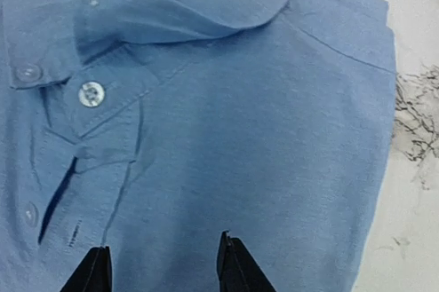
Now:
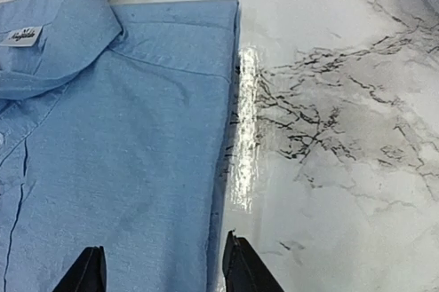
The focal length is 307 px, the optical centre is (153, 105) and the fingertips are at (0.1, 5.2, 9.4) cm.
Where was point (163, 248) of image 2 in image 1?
[315, 247]
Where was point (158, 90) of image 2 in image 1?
[326, 72]
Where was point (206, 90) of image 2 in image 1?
[377, 82]
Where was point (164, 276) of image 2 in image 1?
[310, 277]
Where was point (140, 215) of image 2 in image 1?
[296, 209]
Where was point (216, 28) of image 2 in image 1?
[379, 23]
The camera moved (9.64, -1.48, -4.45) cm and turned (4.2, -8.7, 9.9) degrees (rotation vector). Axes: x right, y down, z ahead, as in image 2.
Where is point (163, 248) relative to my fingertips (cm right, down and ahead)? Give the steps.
Same point in image 1: (315, 247)
Lens distortion: too large to triangulate
Depth ≈ 14.2 cm
Right of the camera ≈ 0.5 cm
Down from the camera ≈ 7.2 cm
From the fingertips = (right, down, depth) − fingertips = (0.5, 7.2, 14.2) − (0.1, 5.2, 9.4) = (0.4, 2.0, 4.8) cm
Is that point where the fingertips would close? no
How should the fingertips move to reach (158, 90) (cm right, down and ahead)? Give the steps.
Same point in image 1: (326, 72)
Lens distortion: too large to triangulate
Depth ≈ 16.0 cm
Right of the camera = (x − centre x) × depth ÷ focal length = (158 − 153) × 16.0 ÷ 307 = 0.3 cm
Down from the camera = (y − centre y) × depth ÷ focal length = (90 − 105) × 16.0 ÷ 307 = -0.8 cm
From the fingertips = (right, down, depth) − fingertips = (0.3, -0.8, 16.0) − (0.1, 5.2, 9.4) = (0.2, -6.0, 6.6) cm
Is that point where the fingertips would close? no
